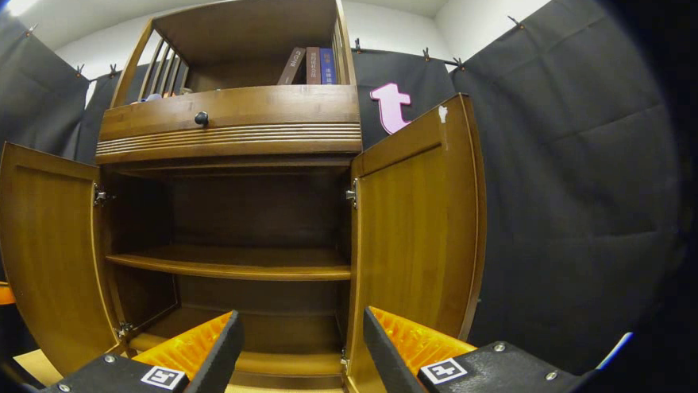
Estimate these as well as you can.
In this image, the depth of the shoe cabinet at (233, 124) is roughly 0.334 m.
The shoe cabinet at (233, 124) and the surface at (201, 182) sit about 0.446 m from each other.
The surface at (417, 89) has a depth from the camera of 1.091 m.
Given the surface at (223, 363) and the surface at (387, 75), the farther one from the lens is the surface at (387, 75).
A string stretched from the surface at (167, 194) to the surface at (233, 246) would measure 0.277 m.
Looking at the surface at (418, 359) and the surface at (233, 246), what sits nearer the lens is the surface at (418, 359).
The 3D distance between the surface at (223, 363) and the surface at (387, 75) comes to 1.239 m.
The estimated depth of the surface at (201, 182) from the camera is 0.676 m.
